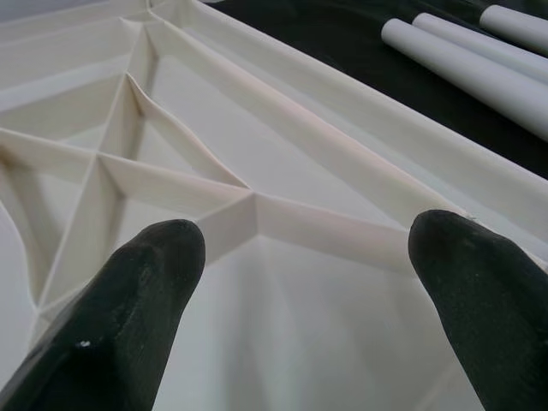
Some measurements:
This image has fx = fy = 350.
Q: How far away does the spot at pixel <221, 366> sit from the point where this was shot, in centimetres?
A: ~13.0 centimetres.
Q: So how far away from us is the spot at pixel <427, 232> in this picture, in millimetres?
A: ~93 millimetres.
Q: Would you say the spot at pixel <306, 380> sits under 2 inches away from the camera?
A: Nope.
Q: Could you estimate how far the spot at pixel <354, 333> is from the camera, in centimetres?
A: ~13.5 centimetres.
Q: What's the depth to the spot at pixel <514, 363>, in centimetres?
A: ~6.2 centimetres.
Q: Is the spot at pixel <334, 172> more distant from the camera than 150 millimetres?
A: Yep.
